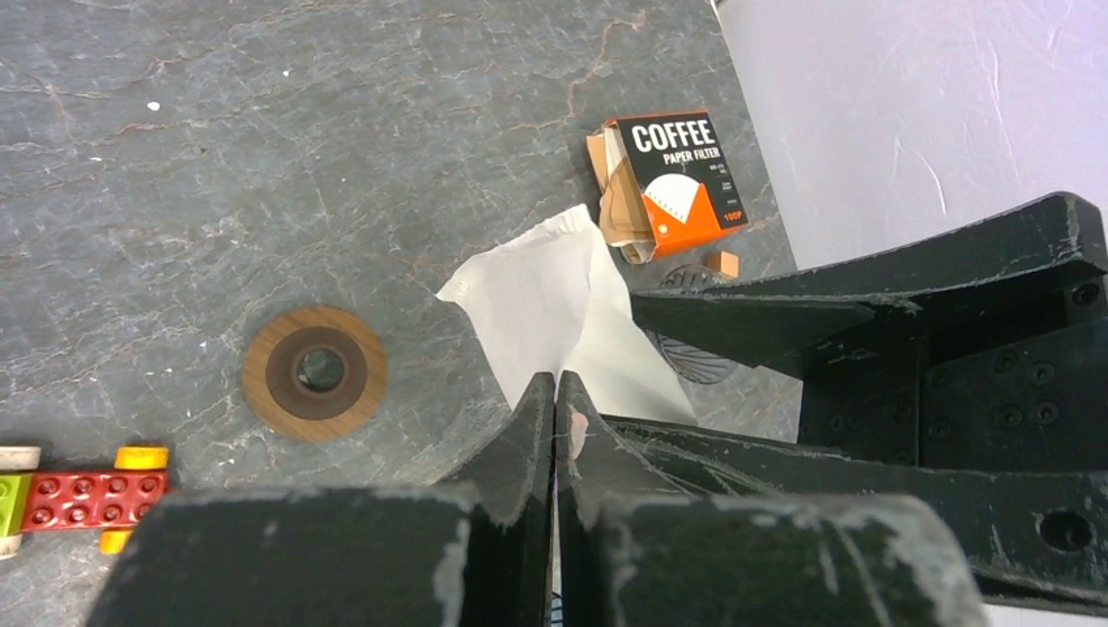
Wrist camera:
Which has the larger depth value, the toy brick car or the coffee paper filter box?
The coffee paper filter box
